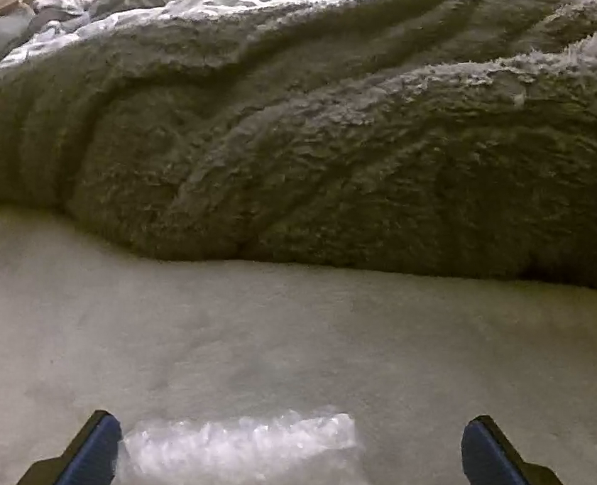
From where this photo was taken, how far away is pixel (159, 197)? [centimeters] 18.8cm
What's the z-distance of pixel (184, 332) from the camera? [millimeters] 161mm
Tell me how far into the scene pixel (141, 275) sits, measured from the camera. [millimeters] 190mm
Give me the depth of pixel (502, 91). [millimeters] 133mm
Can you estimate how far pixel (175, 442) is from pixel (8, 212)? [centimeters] 25.1cm
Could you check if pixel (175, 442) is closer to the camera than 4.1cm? no
